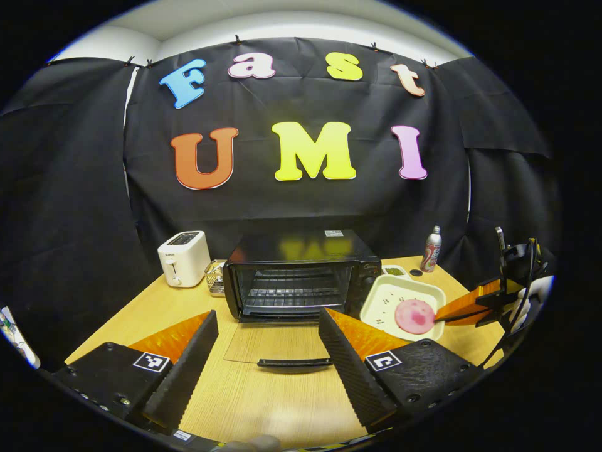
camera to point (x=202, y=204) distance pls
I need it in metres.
About 0.790 metres.
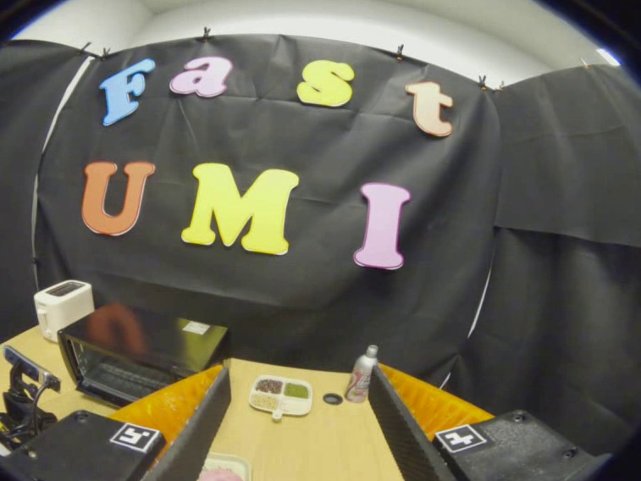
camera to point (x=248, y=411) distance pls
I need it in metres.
About 0.499 metres.
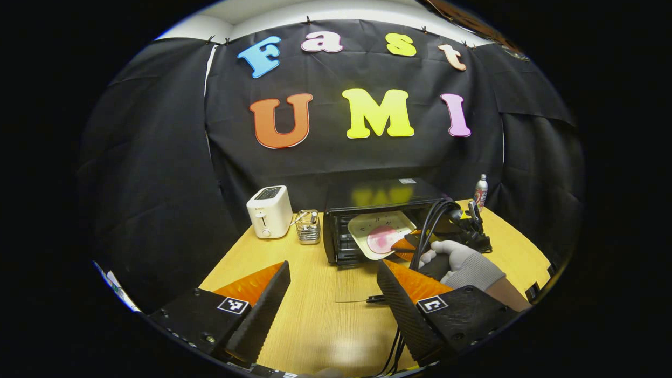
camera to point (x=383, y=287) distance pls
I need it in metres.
About 0.117 metres.
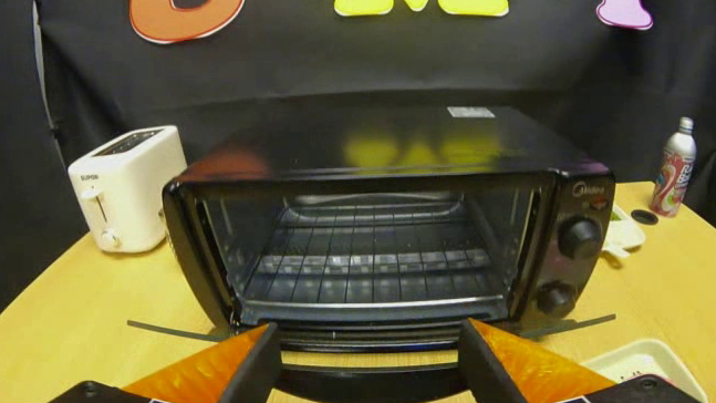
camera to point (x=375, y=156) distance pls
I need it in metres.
About 0.248 metres.
